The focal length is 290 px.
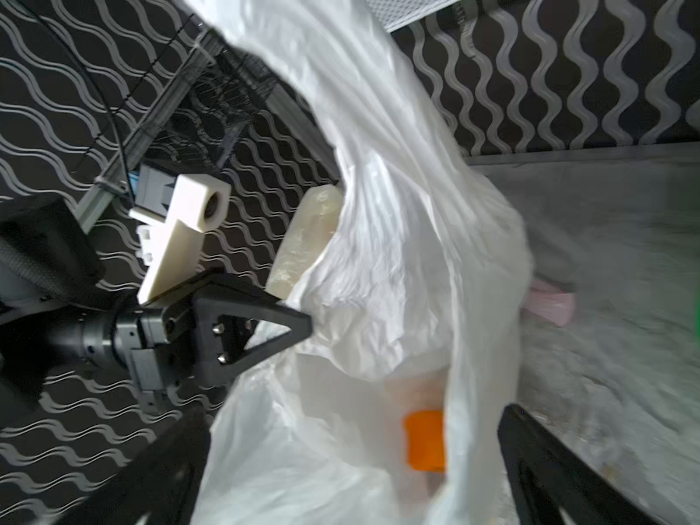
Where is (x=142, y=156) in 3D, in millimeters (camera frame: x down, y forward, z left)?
(-184, 555, 386)

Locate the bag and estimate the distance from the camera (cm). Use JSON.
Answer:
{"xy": [383, 228], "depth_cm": 19.0}

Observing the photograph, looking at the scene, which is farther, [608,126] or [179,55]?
[179,55]

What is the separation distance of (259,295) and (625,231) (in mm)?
444

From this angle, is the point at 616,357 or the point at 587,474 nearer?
the point at 587,474

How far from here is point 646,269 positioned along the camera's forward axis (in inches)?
13.11

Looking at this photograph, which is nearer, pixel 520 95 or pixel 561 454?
pixel 561 454

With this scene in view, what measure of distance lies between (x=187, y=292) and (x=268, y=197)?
1.918ft

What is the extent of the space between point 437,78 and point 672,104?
0.311 meters

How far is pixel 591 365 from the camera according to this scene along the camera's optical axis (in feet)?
1.071

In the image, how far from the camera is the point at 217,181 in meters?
0.198

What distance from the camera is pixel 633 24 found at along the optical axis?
318mm

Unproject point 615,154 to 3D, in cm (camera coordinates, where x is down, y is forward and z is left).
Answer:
(-14.7, 41.5, -38.8)

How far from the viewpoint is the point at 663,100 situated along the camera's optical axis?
362 mm

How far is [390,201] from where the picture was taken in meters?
0.181

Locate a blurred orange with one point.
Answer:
(425, 441)

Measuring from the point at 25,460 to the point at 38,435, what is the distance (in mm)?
37

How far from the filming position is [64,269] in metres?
0.196

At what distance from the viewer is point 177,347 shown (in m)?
0.194
